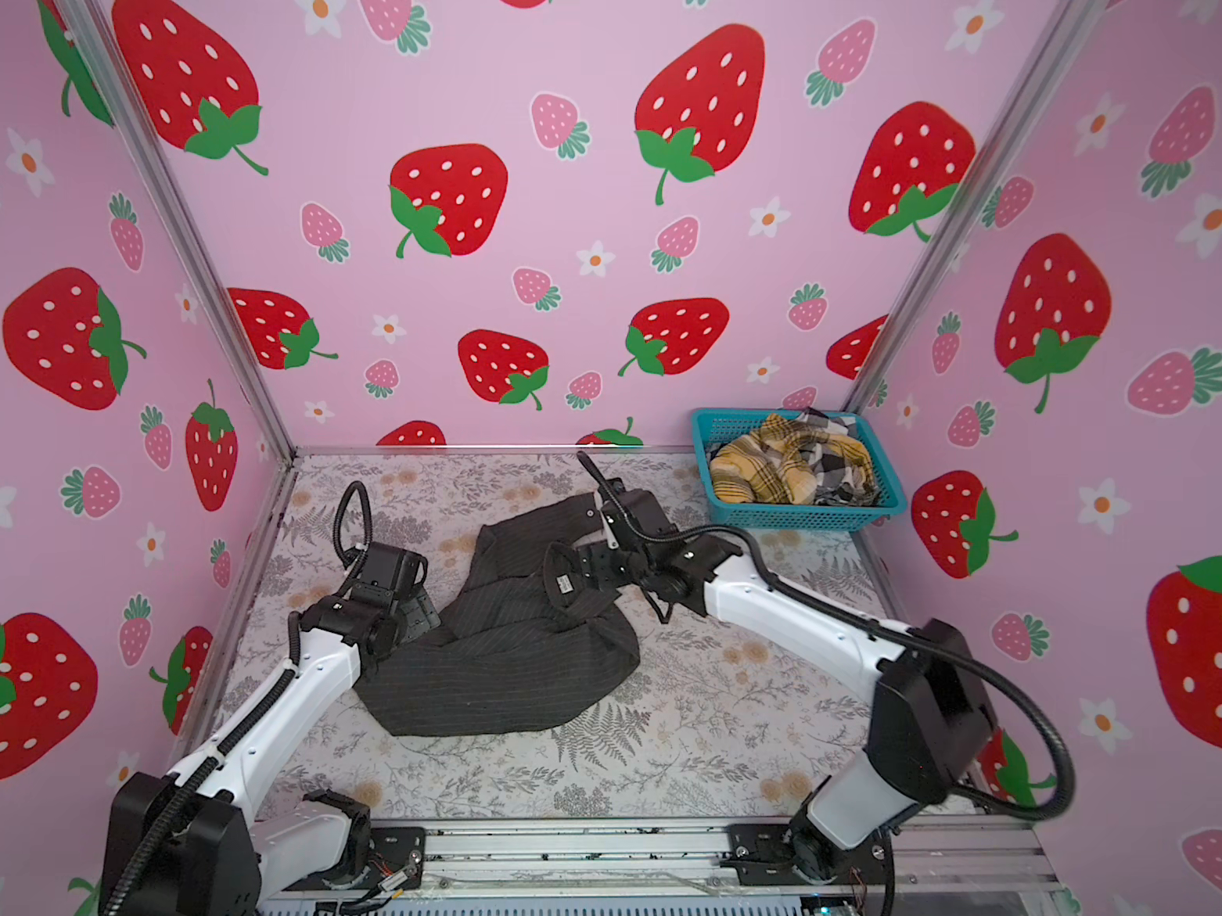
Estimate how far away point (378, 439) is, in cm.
125.4
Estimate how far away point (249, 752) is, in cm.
45.0
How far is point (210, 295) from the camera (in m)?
0.95
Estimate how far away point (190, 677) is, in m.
0.93
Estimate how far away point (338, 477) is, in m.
1.19
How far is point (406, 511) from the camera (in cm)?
113.3
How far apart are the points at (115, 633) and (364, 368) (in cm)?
60.8
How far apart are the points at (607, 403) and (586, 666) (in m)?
0.55
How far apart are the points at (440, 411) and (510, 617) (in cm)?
48.6
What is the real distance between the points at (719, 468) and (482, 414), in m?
0.49
